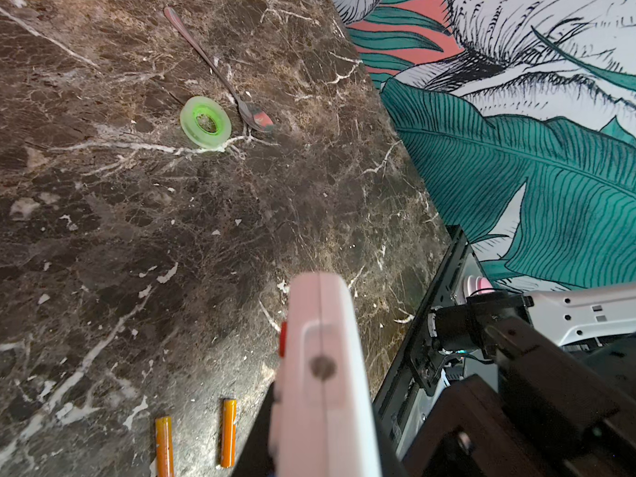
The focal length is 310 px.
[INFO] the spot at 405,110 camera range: 27.8 in
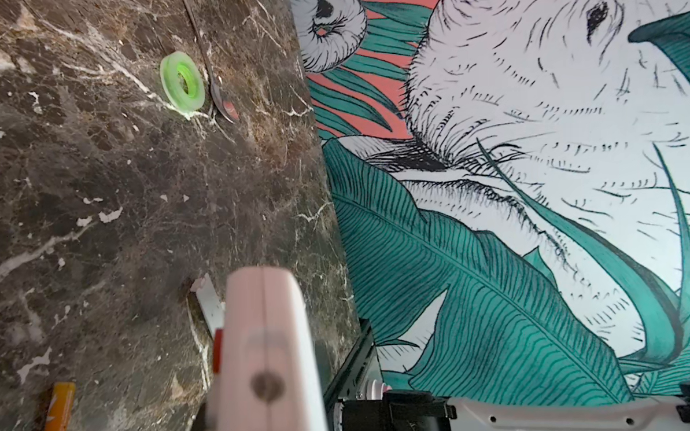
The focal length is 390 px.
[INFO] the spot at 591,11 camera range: 28.8 in
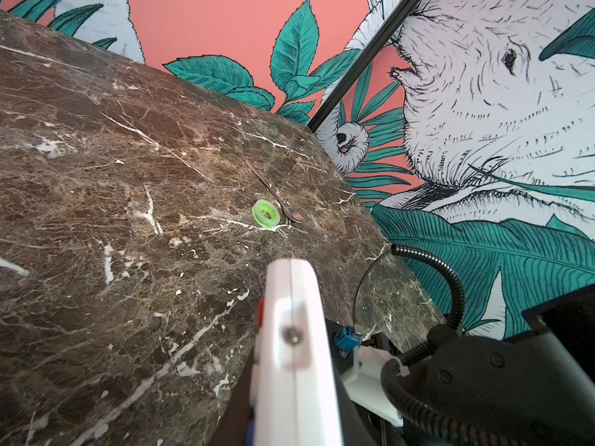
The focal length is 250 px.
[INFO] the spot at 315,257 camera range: 18.2 in
